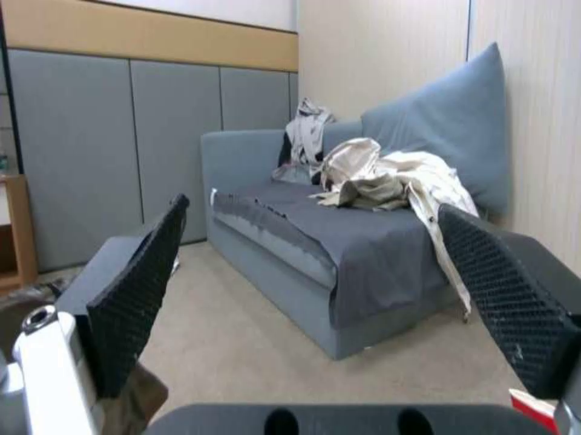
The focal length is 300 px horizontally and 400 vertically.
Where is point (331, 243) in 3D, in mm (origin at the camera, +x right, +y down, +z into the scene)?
(107, 46, 768)

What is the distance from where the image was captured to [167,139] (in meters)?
1.75

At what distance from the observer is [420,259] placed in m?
0.86

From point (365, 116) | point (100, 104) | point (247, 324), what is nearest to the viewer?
point (247, 324)

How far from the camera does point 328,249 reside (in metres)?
0.75

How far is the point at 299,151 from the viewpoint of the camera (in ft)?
5.84

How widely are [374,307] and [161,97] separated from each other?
1.51 metres

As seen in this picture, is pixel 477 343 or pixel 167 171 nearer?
pixel 477 343

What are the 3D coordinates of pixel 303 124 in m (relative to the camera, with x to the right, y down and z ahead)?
(0.078, -0.431, 1.780)

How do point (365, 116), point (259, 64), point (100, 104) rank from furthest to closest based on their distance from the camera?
point (259, 64) → point (100, 104) → point (365, 116)

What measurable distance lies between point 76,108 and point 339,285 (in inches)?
62.25

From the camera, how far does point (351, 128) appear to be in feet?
4.85

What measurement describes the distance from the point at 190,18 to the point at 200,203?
0.83 meters

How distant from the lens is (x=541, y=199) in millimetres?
966

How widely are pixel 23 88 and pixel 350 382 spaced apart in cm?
179.3

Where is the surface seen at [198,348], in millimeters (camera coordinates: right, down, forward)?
(-287, 302, 915)

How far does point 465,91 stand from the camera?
102.3 centimetres

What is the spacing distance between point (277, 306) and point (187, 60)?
128.4 centimetres

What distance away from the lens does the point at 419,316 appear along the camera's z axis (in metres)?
0.96

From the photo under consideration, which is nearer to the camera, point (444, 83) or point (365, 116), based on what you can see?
point (444, 83)

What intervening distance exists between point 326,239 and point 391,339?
34.0 centimetres

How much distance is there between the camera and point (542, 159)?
954 millimetres

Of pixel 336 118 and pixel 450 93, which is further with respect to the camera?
pixel 336 118
